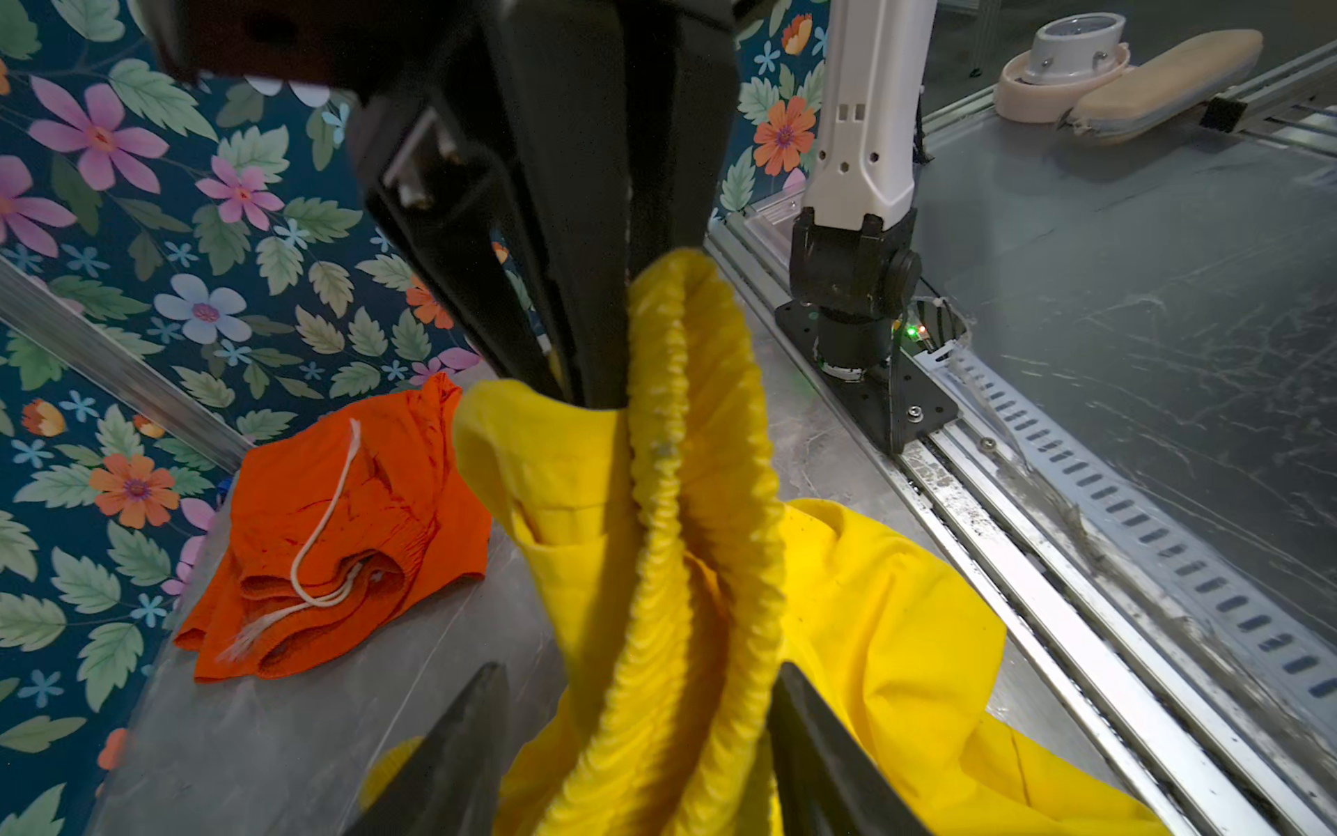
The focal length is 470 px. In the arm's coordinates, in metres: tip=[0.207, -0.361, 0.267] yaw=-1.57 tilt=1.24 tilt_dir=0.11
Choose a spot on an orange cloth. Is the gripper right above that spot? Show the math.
Orange cloth: pixel (411, 520)
Spot straight below the gripper: (777, 820)
Offset right in the image ≈ -0.289 m
Offset up in the image ≈ 0.215 m
Image right, in the arm's axes = (cos(yaw), sin(yaw)) = (cos(-1.57), sin(-1.57)) = (0.001, -1.000)
Image up, in the arm's axes = (-sin(yaw), cos(yaw)) = (1.000, 0.001)
Move = offset right · image right + offset up · image up = -0.289 · (0.001, -1.000) + 0.215 · (1.000, 0.001) = (0.215, 0.289) m
Target = tip + move = (0.207, -0.361) + (0.215, 0.289) = (0.422, -0.072) m
Distance to move = √(0.215² + 0.289²) = 0.360 m
Lined up (within 0.02 m)? 0.360 ≥ 0.02, so no
